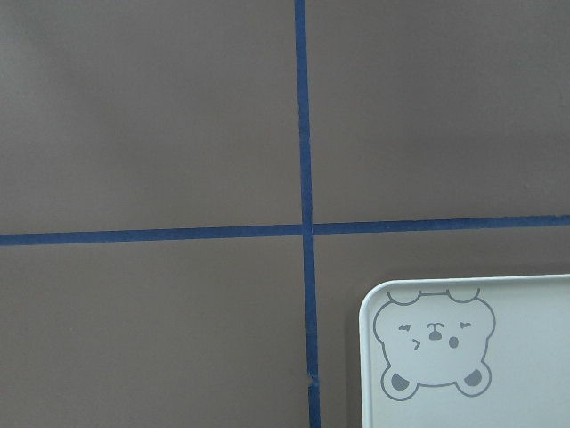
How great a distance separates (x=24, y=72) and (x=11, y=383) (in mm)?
277

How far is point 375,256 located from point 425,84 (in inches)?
6.55

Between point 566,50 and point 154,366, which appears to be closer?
point 154,366

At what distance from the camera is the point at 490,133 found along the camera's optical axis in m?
0.386

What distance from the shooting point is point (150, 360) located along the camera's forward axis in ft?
1.206

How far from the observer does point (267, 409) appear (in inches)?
14.57

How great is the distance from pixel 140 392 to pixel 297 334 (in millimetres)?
148

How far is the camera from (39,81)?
37.1 centimetres

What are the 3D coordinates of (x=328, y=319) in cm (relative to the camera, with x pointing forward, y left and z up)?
(37.5, -3.9, -9.3)

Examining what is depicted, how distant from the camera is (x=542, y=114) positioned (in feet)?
1.275

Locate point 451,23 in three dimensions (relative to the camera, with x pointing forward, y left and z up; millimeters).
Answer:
(388, -156, 181)

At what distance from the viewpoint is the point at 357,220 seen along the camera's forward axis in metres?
0.379

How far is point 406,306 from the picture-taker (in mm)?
376

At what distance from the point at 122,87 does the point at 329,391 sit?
331 mm

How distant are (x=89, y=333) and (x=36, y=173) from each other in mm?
150

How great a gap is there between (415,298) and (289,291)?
115 millimetres

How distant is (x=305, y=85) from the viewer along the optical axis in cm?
38.1

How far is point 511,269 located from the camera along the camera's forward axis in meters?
0.383

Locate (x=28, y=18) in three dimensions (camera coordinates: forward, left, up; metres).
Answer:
(0.372, 0.233, 0.179)
